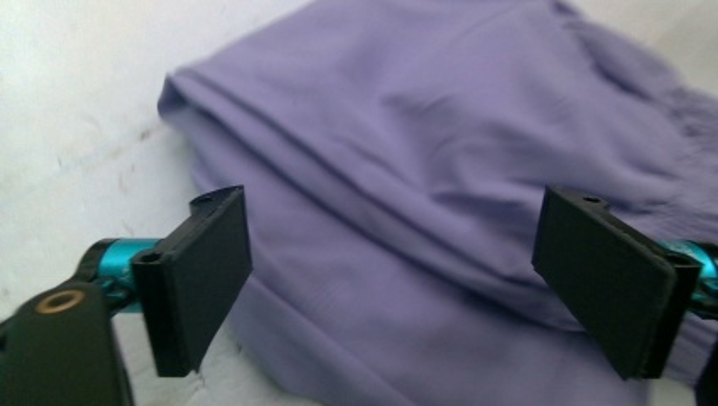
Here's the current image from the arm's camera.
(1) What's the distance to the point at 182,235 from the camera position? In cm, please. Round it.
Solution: 7
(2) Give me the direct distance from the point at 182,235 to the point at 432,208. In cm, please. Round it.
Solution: 8
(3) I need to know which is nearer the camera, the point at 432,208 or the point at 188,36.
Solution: point at 432,208
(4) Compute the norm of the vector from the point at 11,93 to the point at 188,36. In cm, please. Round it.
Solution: 7
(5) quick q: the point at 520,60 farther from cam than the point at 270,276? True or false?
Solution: True
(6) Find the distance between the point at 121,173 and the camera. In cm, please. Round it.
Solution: 13
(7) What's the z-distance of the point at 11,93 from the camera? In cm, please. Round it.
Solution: 14
